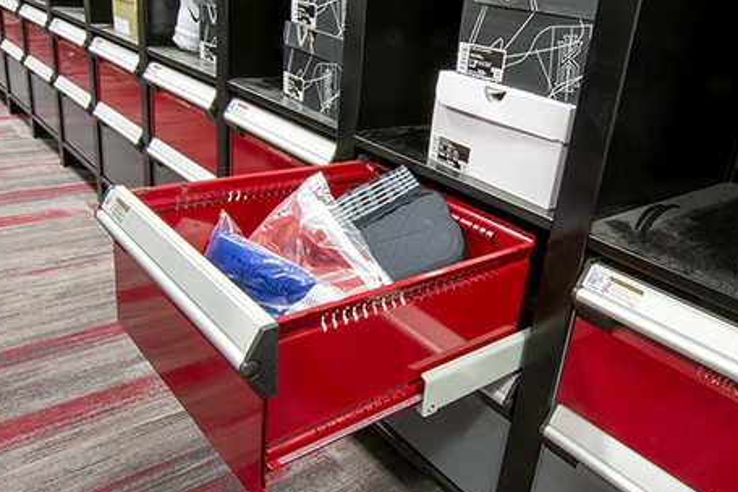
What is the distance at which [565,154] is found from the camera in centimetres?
98

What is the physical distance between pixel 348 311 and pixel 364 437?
93 cm

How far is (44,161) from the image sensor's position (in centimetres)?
334

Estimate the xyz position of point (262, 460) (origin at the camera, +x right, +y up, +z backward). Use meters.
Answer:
(-0.12, -0.24, -0.75)

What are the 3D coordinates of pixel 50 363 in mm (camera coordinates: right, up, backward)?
(-867, -319, -1820)

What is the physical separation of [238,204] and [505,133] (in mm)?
486

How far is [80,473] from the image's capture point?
147 cm

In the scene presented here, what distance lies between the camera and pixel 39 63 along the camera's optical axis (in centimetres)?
332

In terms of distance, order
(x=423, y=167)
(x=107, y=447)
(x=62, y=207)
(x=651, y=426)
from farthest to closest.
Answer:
(x=62, y=207) → (x=107, y=447) → (x=423, y=167) → (x=651, y=426)

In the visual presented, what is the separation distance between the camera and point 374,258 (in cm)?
109

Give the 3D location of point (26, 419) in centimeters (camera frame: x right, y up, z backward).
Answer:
(-82, -42, -161)

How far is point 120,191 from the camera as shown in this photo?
0.97m

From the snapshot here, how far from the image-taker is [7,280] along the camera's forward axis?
7.25 feet

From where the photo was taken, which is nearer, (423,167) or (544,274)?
(544,274)

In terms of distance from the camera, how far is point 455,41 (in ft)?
4.80

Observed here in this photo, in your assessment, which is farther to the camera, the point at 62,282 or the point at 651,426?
the point at 62,282

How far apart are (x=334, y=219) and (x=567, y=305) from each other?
1.31 ft

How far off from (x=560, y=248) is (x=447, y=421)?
0.52 meters

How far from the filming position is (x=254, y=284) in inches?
37.6

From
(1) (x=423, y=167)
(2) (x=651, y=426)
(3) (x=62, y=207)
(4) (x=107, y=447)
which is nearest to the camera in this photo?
(2) (x=651, y=426)

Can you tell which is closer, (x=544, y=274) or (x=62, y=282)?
(x=544, y=274)

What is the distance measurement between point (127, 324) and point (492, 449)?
0.70m

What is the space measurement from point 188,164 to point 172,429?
882mm
